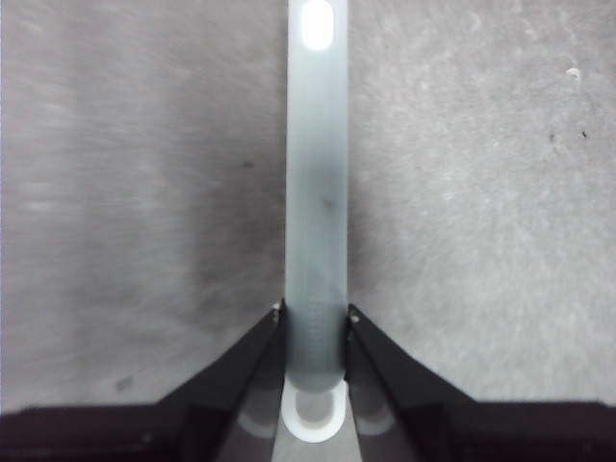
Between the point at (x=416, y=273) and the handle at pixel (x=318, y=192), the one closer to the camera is the handle at pixel (x=318, y=192).
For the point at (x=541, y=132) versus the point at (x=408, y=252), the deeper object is the point at (x=541, y=132).
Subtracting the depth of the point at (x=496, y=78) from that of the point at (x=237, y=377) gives -0.20 meters.
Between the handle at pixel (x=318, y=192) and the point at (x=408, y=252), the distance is 0.13 meters.
